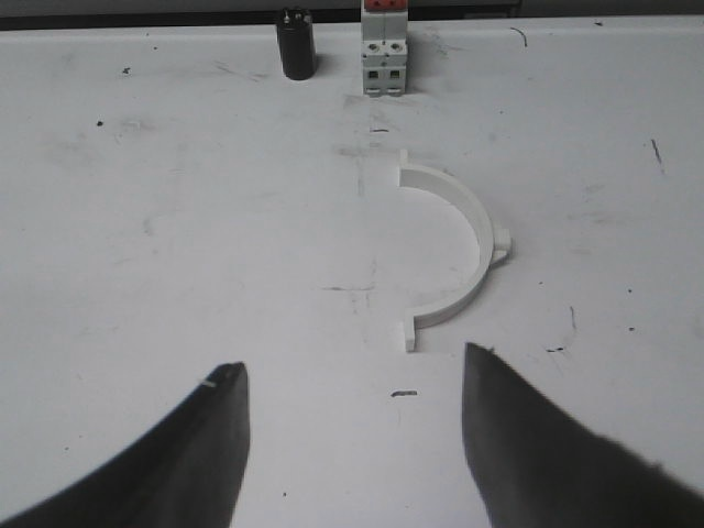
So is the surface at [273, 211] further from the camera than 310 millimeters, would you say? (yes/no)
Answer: Yes.
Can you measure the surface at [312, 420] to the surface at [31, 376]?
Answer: Around 181 millimeters.
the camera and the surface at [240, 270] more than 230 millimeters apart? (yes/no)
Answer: Yes.
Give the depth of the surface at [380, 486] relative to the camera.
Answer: Around 301 millimeters.
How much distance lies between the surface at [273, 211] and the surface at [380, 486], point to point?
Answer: Around 202 millimeters.
